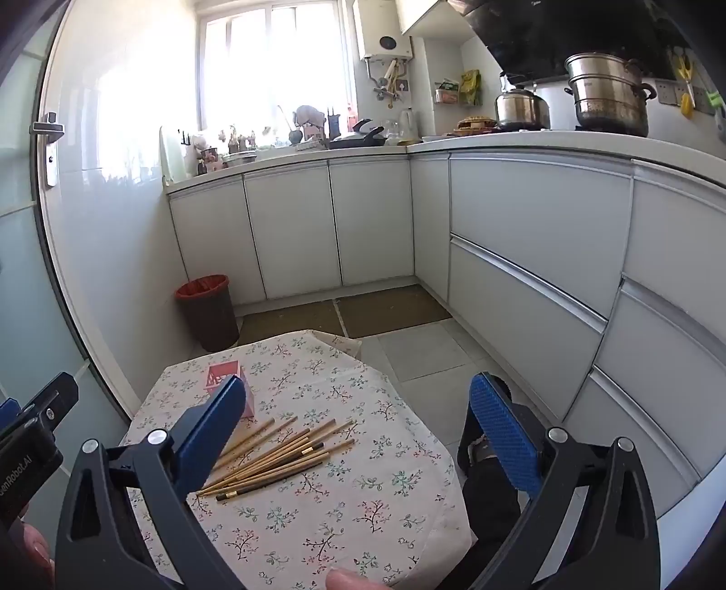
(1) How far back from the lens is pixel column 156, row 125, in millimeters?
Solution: ~848 mm
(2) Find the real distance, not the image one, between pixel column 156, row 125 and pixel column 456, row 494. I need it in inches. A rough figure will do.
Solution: ~64 in
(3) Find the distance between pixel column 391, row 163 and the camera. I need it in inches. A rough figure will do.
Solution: ~48 in
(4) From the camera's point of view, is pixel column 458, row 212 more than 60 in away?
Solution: No
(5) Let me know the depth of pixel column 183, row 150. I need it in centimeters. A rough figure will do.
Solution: ~118 cm
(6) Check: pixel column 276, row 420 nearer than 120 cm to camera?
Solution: Yes
